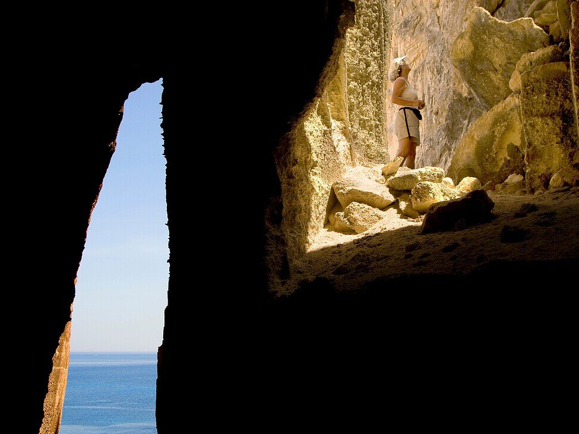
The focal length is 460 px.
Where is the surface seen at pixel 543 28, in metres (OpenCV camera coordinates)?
(2.97, -2.21, 5.54)

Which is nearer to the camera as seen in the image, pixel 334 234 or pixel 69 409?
pixel 334 234

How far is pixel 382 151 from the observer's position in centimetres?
628

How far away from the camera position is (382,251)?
373 centimetres

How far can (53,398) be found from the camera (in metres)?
5.28

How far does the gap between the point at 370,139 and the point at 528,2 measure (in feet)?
11.3

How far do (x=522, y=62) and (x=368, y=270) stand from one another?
2553 mm

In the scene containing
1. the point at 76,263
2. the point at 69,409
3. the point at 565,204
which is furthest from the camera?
the point at 69,409

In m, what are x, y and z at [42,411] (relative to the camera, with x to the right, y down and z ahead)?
(-1.98, 1.56, 3.67)

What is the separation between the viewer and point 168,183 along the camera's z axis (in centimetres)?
400

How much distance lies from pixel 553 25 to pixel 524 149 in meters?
1.25

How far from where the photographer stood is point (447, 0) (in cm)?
1067

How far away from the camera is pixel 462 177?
5436 mm

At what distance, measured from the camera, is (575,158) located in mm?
3736

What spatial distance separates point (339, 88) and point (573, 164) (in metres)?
2.55

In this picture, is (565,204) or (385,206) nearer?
(565,204)

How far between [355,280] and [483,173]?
8.94 ft

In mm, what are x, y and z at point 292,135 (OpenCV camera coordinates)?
(25, -667, 3809)

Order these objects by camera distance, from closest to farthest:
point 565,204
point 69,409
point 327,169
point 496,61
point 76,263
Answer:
point 565,204
point 76,263
point 327,169
point 496,61
point 69,409

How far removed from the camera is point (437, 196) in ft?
14.6

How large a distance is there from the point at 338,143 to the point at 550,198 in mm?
2314

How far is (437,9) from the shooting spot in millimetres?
11667

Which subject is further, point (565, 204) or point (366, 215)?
point (366, 215)
